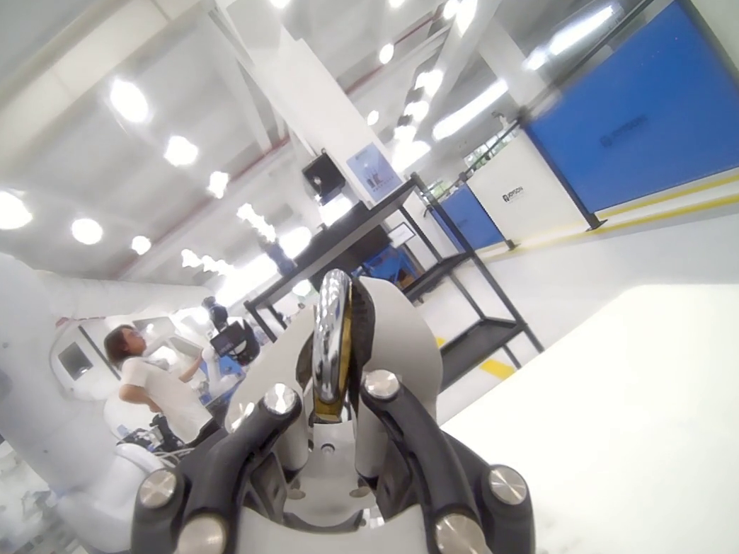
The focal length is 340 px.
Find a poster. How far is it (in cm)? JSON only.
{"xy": [376, 167], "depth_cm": 279.4}
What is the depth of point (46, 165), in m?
2.778
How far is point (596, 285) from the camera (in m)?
2.040
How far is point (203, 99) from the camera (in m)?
3.272
